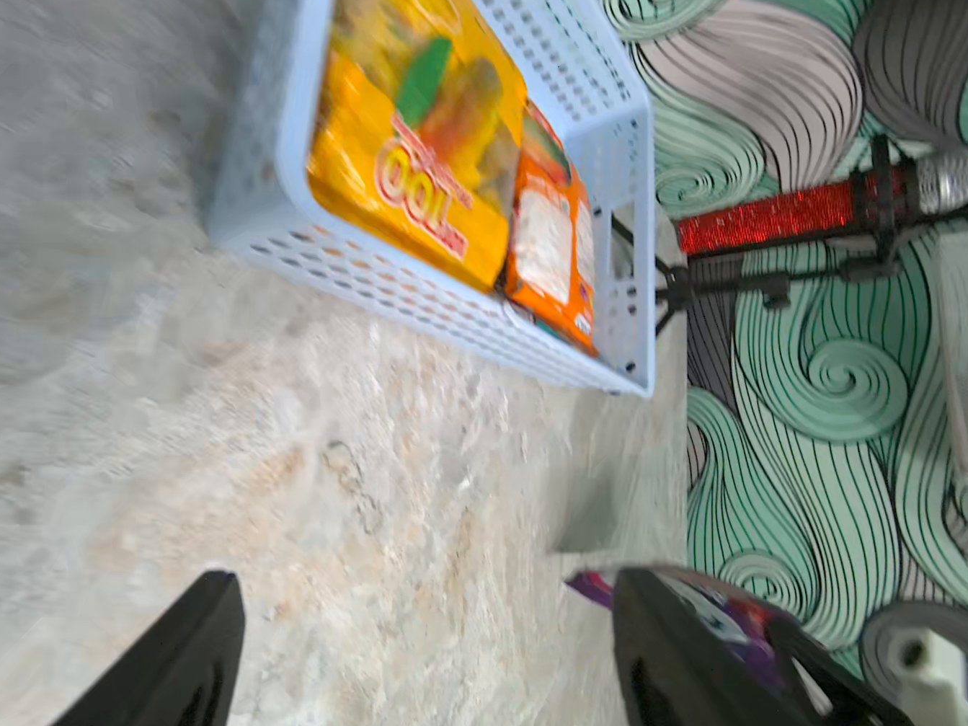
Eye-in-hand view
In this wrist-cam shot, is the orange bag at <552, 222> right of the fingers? yes
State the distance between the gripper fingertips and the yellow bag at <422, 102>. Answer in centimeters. The distance separating the yellow bag at <422, 102> from the fingertips is 20 centimeters.
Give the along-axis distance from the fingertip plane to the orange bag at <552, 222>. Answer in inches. The fingertips would draw even with the orange bag at <552, 222> after a forward move of 11 inches.
